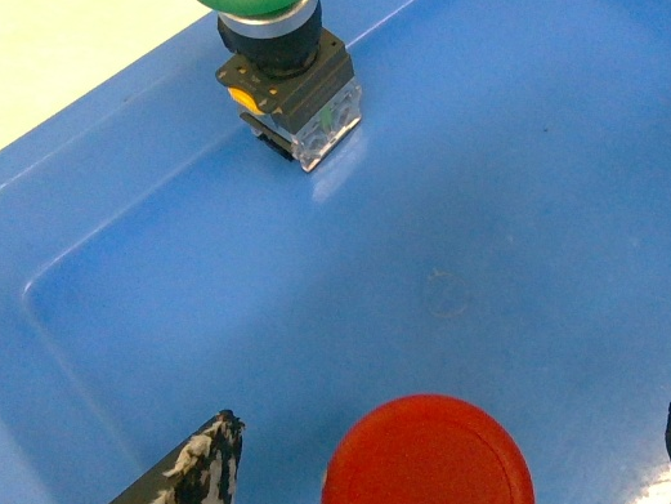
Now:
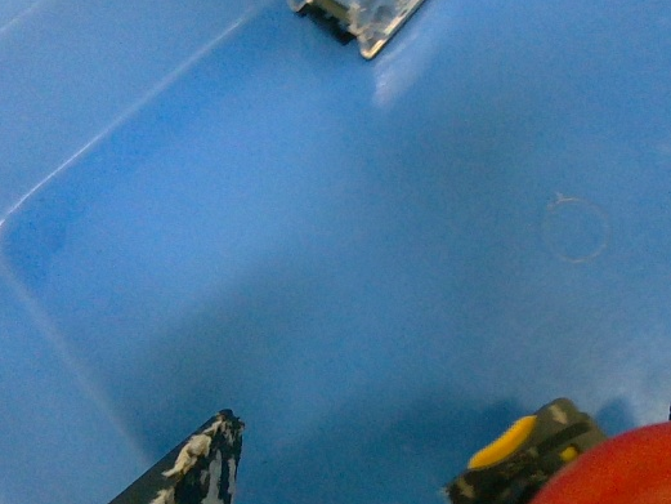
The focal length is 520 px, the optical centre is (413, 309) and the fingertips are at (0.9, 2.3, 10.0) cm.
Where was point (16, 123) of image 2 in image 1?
[47, 212]
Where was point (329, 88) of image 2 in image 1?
[277, 191]
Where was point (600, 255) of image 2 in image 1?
[462, 312]
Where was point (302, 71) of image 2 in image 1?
[258, 178]
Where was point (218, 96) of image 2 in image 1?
[195, 194]
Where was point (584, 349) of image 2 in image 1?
[448, 377]
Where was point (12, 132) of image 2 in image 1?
[44, 218]
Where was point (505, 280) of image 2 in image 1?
[395, 329]
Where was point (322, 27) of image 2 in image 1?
[274, 149]
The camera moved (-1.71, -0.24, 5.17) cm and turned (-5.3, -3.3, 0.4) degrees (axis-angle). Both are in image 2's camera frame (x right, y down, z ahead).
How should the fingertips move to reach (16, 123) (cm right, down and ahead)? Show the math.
Match in image 1: (47, 212)
Lens distortion: small
With the camera's turn undone = (47, 212) rotated by (5.3, 3.3, -0.4) degrees = (82, 168)
Disparity in x = 82 - 16 = 66 px
Pixels from centre = 82 - 413 = -331 px
Depth = (focal length * move right - pixels from centre * move ahead) / disparity = (520 * (-1.71) - (-331) * 5.17) / 66 = (-889.2 - (-1711.27)) / 66 = 822.07 / 66 = 12.5 cm
Right of the camera = (x - centre x) * depth / focal length = (16 - 413) * 12.5 / 520 = -9.5 cm
Down from the camera = (y - centre y) * depth / focal length = (123 - 309) * 12.5 / 520 = -4.5 cm
Offset = (right, down, depth) - fingertips = (-9.5, -4.5, 12.5) - (0.9, 2.3, 10.0) = (-10.4, -6.8, 2.5) cm
Between the fingers? no
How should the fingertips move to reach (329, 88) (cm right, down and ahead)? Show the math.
Match in image 1: (277, 191)
Lens distortion: small
With the camera's turn undone = (277, 191) rotated by (5.3, 3.3, -0.4) degrees = (305, 142)
Disparity in y = 142 - 88 = 54 px
Pixels from centre = 142 - 309 = -167 px
Depth = (focal length * move down - pixels from centre * move ahead) / disparity = (520 * (-0.24) - (-167) * 5.17) / 54 = (-124.8 - (-863.39)) / 54 = 738.59 / 54 = 13.7 cm
Right of the camera = (x - centre x) * depth / focal length = (329 - 413) * 13.7 / 520 = -2.2 cm
Down from the camera = (y - centre y) * depth / focal length = (88 - 309) * 13.7 / 520 = -5.8 cm
Offset = (right, down, depth) - fingertips = (-2.2, -5.8, 13.7) - (0.9, 2.3, 10.0) = (-3.1, -8.1, 3.7) cm
Between the fingers? no
